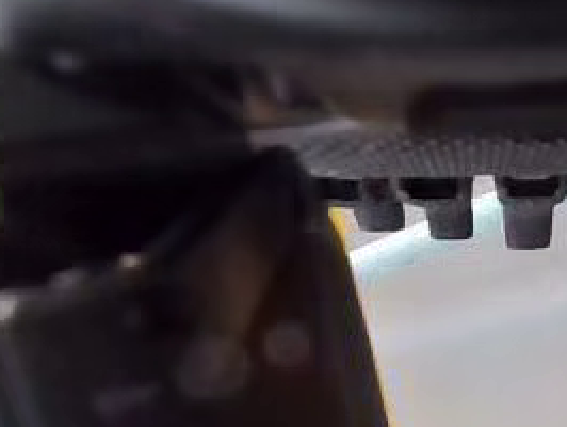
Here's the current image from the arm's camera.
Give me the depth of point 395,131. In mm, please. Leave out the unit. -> 64
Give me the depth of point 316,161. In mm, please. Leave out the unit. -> 75
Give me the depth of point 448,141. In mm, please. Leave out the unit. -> 66
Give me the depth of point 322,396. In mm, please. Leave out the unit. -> 64
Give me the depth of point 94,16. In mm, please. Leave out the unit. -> 57
